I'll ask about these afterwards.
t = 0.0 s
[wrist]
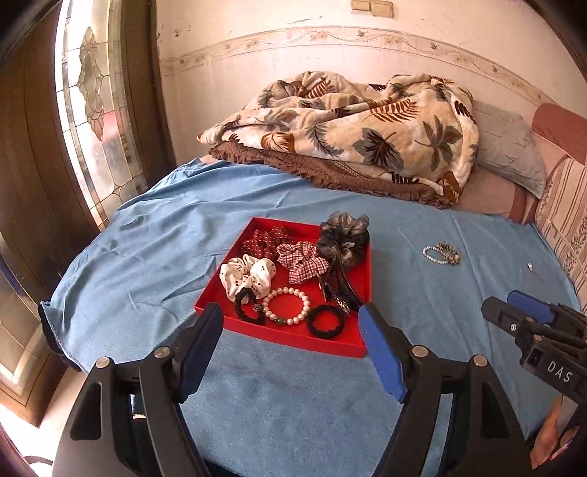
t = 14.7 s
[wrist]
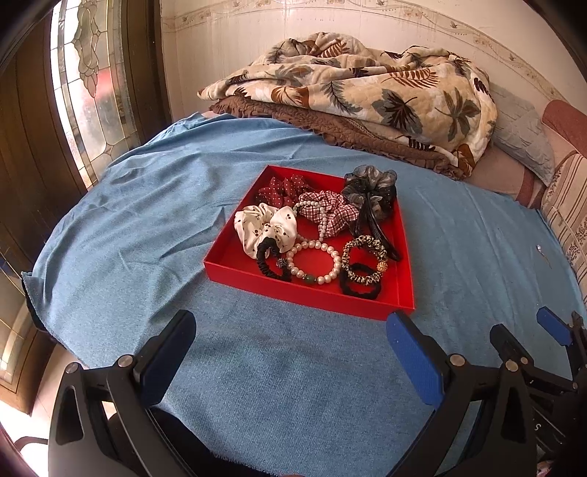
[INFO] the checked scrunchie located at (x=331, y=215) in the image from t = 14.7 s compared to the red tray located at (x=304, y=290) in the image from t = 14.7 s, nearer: the red tray
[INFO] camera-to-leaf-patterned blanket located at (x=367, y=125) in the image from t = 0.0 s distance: 20.9 in
